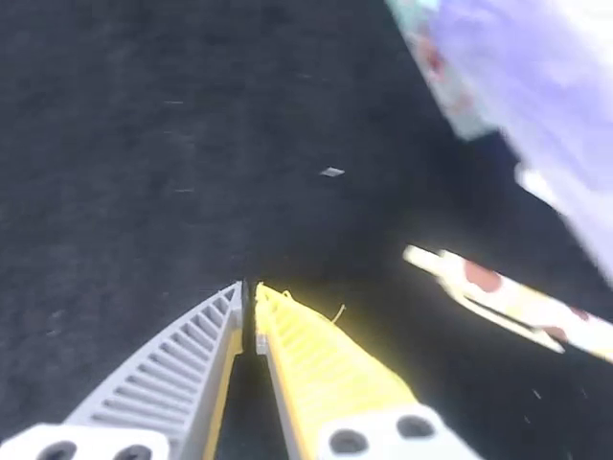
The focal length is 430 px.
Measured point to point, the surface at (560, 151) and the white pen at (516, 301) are 5.5 cm apart.
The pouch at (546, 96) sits 15.4 cm from the camera.
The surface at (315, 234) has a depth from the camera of 14.6 cm.
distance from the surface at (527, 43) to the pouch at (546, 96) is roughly 2.0 cm
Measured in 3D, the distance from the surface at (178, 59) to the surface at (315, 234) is 7.4 cm.
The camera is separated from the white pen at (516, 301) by 14.8 cm.
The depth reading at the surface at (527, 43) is 15.5 cm.
